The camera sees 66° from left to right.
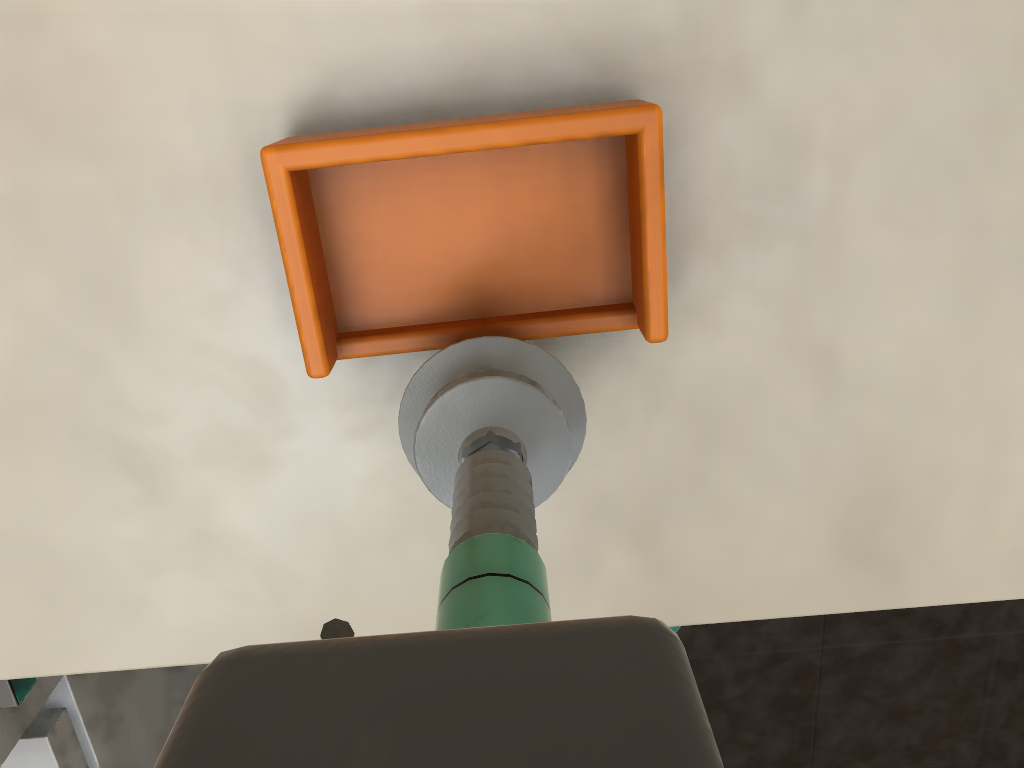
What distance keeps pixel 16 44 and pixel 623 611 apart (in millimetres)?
226

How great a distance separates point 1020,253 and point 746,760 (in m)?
1.440

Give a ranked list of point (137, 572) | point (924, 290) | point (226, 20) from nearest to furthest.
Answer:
point (226, 20) → point (924, 290) → point (137, 572)

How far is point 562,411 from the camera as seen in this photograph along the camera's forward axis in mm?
186

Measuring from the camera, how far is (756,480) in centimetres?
23.8

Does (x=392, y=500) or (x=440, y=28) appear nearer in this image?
(x=440, y=28)

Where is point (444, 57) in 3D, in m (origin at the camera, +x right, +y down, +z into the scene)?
(-0.016, -0.078, 0.191)

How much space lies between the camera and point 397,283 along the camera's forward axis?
20.6 cm

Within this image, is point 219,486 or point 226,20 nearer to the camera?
point 226,20

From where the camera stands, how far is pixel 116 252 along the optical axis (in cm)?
20.7

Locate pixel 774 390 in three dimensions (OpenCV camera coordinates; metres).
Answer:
(0.075, 0.002, 0.227)

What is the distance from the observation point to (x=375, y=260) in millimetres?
203

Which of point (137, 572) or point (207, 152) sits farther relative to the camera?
point (137, 572)

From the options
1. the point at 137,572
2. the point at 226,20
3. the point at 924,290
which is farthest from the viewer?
the point at 137,572

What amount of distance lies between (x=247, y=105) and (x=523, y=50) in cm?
6.8

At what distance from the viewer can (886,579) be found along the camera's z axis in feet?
0.829

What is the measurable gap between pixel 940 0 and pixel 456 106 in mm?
118

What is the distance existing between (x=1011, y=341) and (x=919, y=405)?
3.0 cm

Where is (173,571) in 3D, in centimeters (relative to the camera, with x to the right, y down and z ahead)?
(-10.4, 5.8, 24.4)

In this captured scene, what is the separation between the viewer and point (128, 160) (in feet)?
0.651

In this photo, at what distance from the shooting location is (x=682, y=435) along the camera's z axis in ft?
0.759

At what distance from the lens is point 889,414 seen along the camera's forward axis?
231mm

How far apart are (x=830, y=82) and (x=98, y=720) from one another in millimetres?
938
